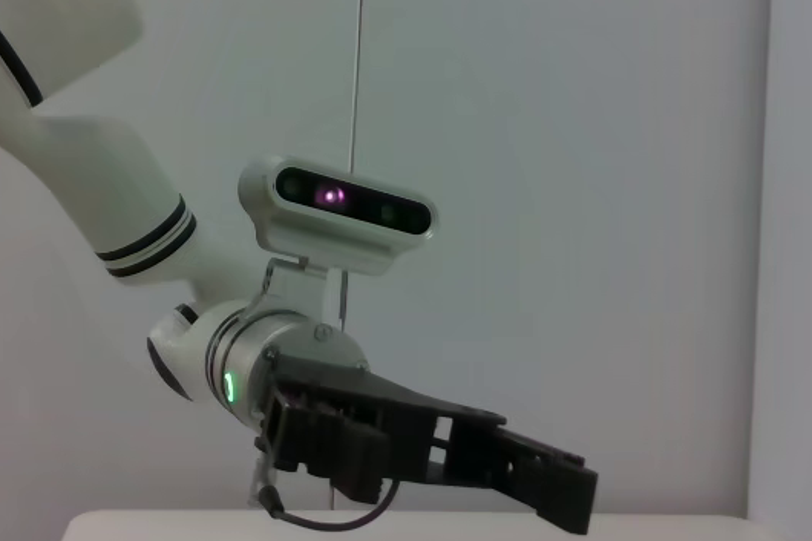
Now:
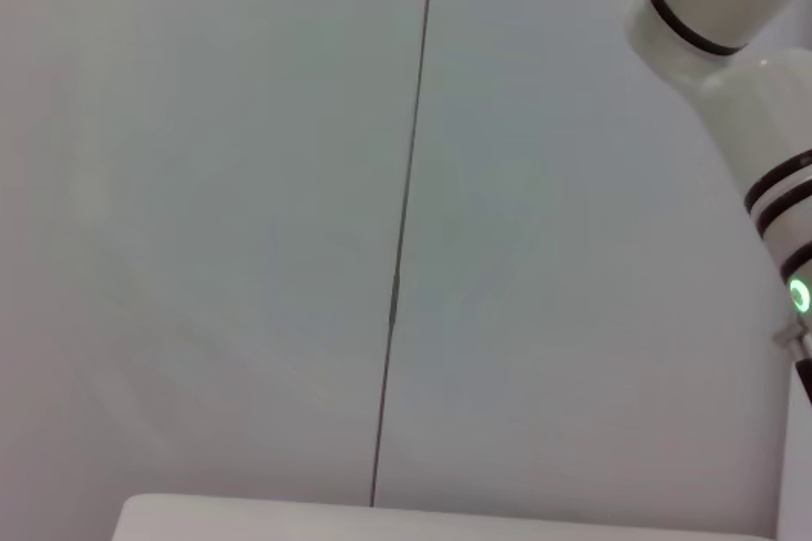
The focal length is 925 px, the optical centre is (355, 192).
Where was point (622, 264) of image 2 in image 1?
[577, 247]
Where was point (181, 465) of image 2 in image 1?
[132, 478]
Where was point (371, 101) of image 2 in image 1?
[309, 94]
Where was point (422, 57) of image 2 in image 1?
[359, 45]
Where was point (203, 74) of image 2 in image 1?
[131, 74]
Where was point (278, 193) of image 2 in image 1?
[217, 194]
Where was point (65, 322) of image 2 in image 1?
[2, 339]
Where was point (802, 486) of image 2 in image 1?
[770, 464]
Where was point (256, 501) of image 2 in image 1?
[211, 511]
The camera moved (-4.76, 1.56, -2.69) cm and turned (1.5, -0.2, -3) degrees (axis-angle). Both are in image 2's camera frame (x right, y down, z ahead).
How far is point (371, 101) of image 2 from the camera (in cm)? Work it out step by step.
In image 1: (309, 94)
Lens distortion: small
Corrected for the turn = (309, 94) rotated by (-1.5, 0.2, 3) degrees = (317, 116)
Shift in x = 317 − 371 = -54 px
Pixels from centre = 317 − 355 = -38 px
Depth = (focal length × move right − pixels from centre × move ahead) / shift = (925 × (-4.76) − (-38) × (-2.69)) / (-54) = (-4403 − 102.22) / (-54) = -4505.22 / (-54) = 83.4 cm
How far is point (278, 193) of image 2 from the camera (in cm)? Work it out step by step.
In image 1: (217, 194)
Lens distortion: small
Corrected for the turn = (217, 194) rotated by (-1.5, 0.2, 3) degrees = (220, 211)
Shift in x = 220 − 278 = -58 px
Pixels from centre = 220 − 355 = -135 px
Depth = (focal length × move right − pixels from centre × move ahead) / shift = (925 × (-4.76) − (-135) × (-2.69)) / (-58) = (-4403 − 363.15) / (-58) = -4766.15 / (-58) = 82.2 cm
